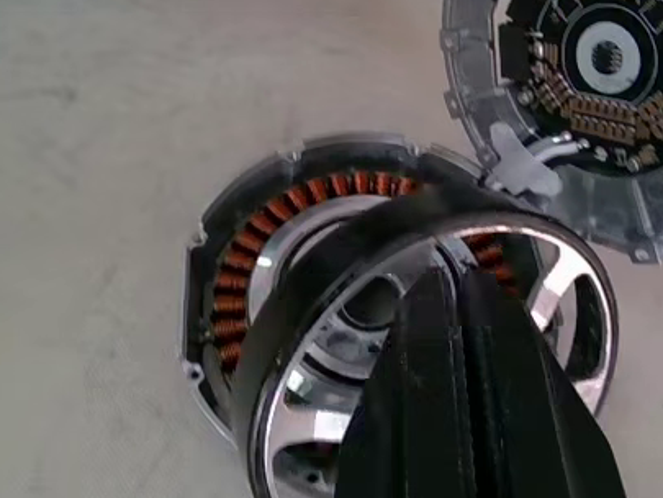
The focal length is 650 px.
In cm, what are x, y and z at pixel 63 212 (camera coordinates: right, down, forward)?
(-7.7, -1.1, 19.4)

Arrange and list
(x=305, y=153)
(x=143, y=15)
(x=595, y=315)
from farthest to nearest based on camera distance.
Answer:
(x=143, y=15)
(x=305, y=153)
(x=595, y=315)

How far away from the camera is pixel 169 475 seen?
16.0cm

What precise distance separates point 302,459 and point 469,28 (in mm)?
105

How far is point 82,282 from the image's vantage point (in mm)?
183

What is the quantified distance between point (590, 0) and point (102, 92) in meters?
0.158

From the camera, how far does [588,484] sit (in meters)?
0.063

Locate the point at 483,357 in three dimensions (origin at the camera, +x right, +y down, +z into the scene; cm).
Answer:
(1.8, 1.2, 7.5)

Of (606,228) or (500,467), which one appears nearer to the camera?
(500,467)

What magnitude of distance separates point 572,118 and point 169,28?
156 millimetres

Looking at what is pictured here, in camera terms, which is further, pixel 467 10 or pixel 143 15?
pixel 143 15

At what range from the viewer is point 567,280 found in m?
0.137

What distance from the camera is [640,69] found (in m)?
0.126

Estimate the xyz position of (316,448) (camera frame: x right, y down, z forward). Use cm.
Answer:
(-0.2, 3.6, 12.2)

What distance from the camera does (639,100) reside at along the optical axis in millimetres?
130

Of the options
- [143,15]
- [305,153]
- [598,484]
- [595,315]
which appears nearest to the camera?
[598,484]

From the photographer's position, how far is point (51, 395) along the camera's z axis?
0.168 m

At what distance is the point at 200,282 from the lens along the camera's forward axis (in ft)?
0.513

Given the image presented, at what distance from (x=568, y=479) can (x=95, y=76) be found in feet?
0.678

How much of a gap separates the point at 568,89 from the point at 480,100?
2.4 cm

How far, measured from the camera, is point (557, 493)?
6.1 cm

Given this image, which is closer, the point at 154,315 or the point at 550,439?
the point at 550,439
